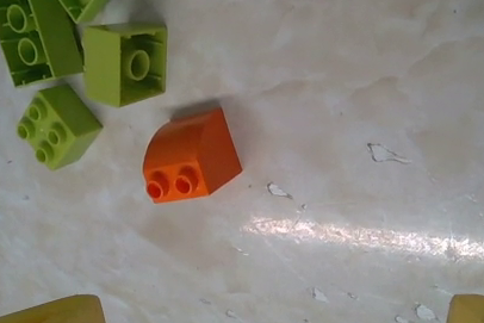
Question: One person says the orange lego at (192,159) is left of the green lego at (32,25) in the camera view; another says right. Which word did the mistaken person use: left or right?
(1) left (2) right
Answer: (1) left

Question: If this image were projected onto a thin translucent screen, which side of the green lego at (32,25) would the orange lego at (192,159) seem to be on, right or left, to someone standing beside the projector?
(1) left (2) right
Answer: (2) right

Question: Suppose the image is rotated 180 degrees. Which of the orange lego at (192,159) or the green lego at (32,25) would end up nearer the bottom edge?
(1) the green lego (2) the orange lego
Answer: (1) the green lego

